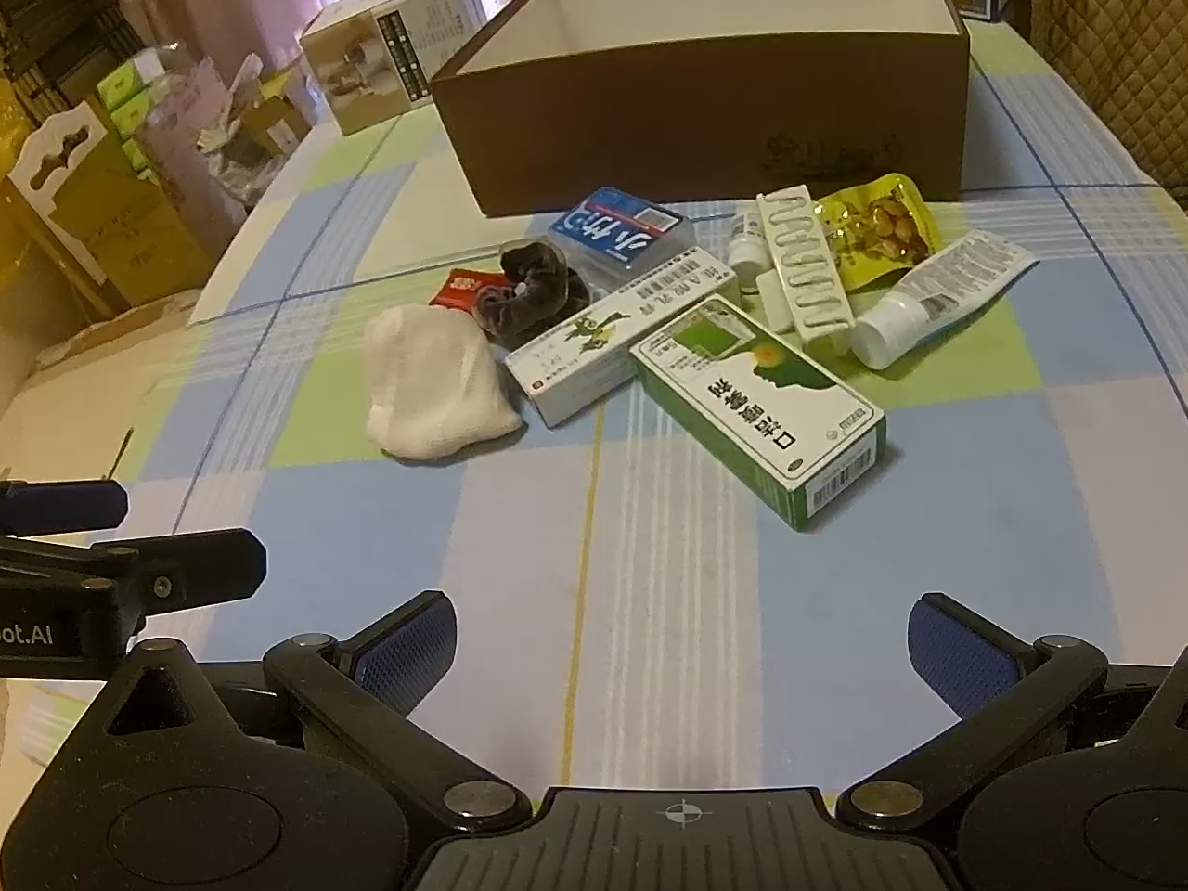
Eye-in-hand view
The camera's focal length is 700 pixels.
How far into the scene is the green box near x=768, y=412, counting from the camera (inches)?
The depth is 11.5 inches.

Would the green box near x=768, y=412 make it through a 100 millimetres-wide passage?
yes

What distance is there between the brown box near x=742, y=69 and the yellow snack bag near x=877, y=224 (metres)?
I get 0.119 metres.

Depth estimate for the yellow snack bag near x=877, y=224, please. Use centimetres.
Somewhere near 37.7 centimetres.

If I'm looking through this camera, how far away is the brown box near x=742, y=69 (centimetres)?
The brown box near x=742, y=69 sits about 36.1 centimetres away.

